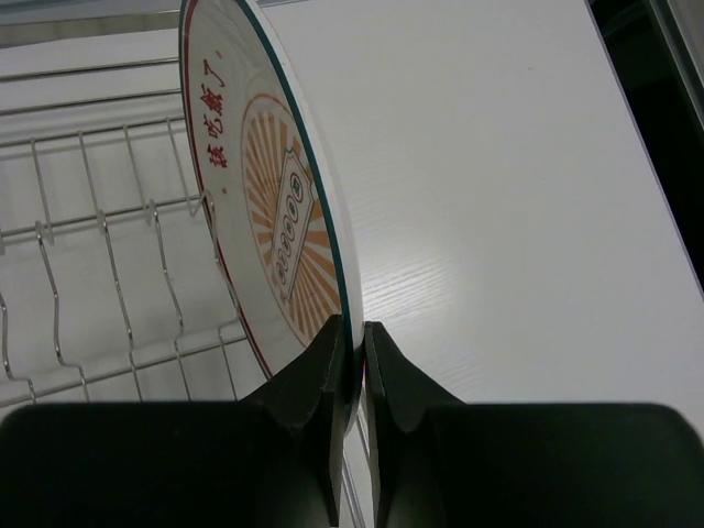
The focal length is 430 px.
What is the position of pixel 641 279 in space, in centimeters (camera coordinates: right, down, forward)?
(27.9, 1.1, 42.4)

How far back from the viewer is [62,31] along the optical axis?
336 mm

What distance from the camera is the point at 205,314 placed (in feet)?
1.076

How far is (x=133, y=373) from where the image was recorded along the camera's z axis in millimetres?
308

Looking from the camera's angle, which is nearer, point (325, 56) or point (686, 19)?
point (325, 56)

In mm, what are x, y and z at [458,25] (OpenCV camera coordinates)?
(96, -239, 421)

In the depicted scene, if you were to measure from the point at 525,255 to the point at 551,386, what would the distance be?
12.0cm

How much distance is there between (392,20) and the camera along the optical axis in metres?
0.405

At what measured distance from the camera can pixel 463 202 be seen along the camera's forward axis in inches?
15.45

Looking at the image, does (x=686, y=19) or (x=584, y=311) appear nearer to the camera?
(x=584, y=311)

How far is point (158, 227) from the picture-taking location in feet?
1.072

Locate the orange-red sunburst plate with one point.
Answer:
(270, 209)

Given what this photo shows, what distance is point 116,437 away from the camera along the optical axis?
0.032 metres

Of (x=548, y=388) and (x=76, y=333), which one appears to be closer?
(x=76, y=333)

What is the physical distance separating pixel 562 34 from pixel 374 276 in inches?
13.13

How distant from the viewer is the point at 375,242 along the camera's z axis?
14.47 inches

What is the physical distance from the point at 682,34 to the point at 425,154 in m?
0.459

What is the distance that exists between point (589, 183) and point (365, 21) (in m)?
0.267

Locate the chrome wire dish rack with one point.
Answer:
(105,275)
